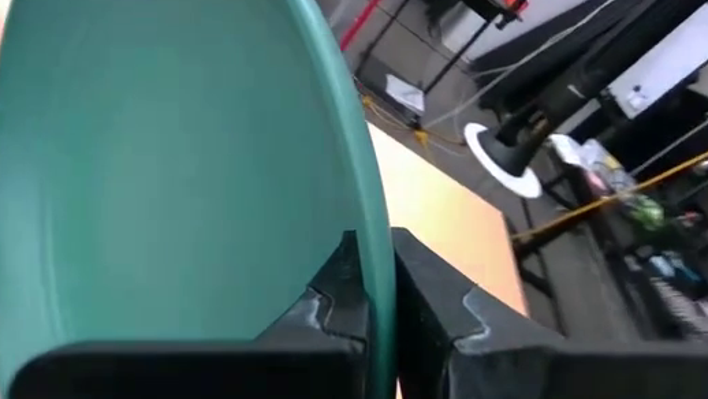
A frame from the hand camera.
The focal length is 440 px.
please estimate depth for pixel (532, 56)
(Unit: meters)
Approx. 3.76 m

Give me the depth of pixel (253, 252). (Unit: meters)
Approx. 0.15 m

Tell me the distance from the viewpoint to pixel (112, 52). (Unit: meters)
Approx. 0.17 m

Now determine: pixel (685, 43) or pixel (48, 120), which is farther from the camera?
Pixel (685, 43)

